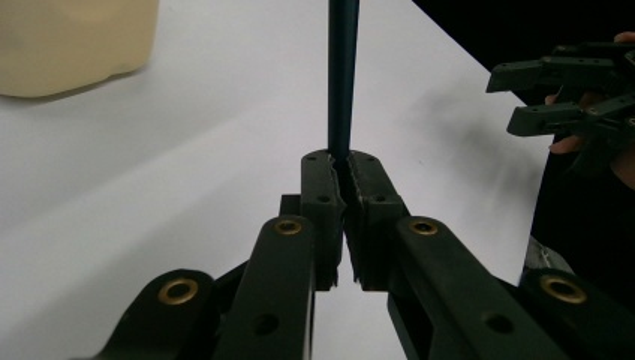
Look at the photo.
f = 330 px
Q1. What depth would a depth sensor at the camera report for the point at (551, 123) (centimetres)? Number only.
A1. 23.1

Q2. Distance of the point at (198, 71) from the lens (centimetres)? Number only.
A2. 21.2

Q3. How much is the distance from the point at (23, 225) to the point at (354, 186) (centimetres)? Number only.
A3. 13.3

Q4. Distance of the point at (111, 330) from the lens (centimetres)? Number only.
A4. 12.4

Q5. What's the camera depth reading for the point at (93, 272) (centimetres)? Number only.
A5. 13.1

